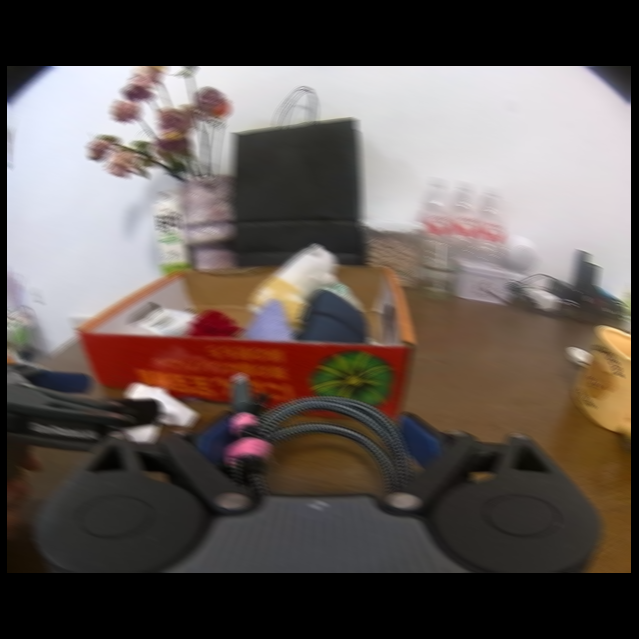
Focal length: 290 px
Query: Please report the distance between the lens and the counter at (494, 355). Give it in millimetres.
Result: About 309 mm
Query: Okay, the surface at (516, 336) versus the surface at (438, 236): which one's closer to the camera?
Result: The surface at (516, 336)
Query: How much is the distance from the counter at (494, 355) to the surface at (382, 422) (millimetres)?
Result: About 253 mm
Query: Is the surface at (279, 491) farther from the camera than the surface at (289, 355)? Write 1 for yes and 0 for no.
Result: 0
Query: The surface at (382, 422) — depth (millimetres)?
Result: About 137 mm
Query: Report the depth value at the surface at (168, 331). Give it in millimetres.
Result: About 297 mm
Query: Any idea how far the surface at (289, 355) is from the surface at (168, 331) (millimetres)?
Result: About 179 mm
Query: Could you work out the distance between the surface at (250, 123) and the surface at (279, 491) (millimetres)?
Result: About 715 mm
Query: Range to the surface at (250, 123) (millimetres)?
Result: About 512 mm
